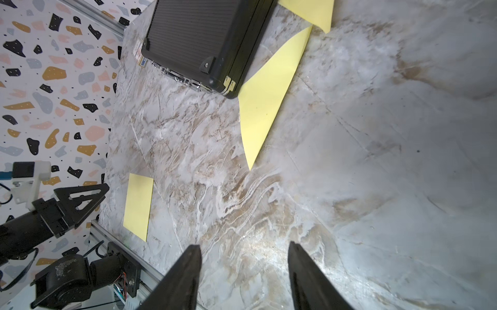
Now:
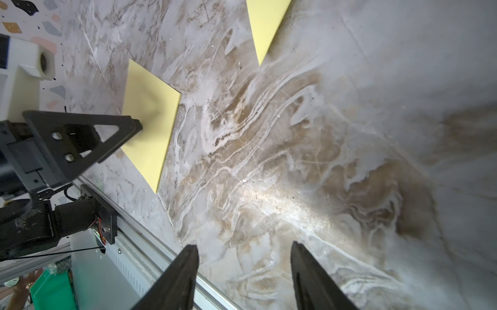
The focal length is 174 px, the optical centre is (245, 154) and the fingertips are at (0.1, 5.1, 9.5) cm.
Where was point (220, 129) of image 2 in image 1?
[228, 202]
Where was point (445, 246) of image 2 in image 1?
[345, 271]
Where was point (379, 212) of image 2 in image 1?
[316, 254]
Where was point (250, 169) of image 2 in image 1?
[247, 228]
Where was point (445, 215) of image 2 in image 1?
[342, 254]
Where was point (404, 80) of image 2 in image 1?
[316, 184]
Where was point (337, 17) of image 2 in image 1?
[285, 151]
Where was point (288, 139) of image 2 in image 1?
[268, 211]
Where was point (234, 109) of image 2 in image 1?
[237, 190]
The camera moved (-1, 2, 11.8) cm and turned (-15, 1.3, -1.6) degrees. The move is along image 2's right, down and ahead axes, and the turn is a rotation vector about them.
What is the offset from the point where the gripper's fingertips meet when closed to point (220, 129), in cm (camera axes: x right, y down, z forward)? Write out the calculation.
Same point in image 1: (228, 202)
Lens distortion: small, but non-square pixels can throw off triangulation
Depth by eye ≈ 18.1 cm
Right of the camera ≈ -2.6 cm
Down from the camera ≈ -2.4 cm
From the fingertips = (right, down, depth) - fingertips = (-2.6, -2.4, 18.1) - (0.1, 5.1, 9.5) = (-2.7, -7.5, 8.6) cm
Between the fingers? no
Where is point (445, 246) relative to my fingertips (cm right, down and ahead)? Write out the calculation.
Same point in image 1: (345, 271)
Lens distortion: small
Without the rotation = (345, 271) rotated by (15, -1.3, 1.6) degrees = (326, 215)
Parallax in x = 326 - 445 = -119 px
Pixels from centre = 326 - 245 = 81 px
Depth = (focal length * move right - pixels from centre * move ahead) / parallax = (174 * (-1) - 81 * 11.8) / (-119) = (-174 - 955.8) / (-119) = -1129.8 / (-119) = 9.5 cm
Right of the camera ≈ 11.0 cm
Down from the camera ≈ 4.7 cm
From the fingertips = (right, down, depth) - fingertips = (11.0, 4.7, 9.5) - (0.1, 5.1, 9.5) = (10.9, -0.4, 0.0) cm
Between the fingers? no
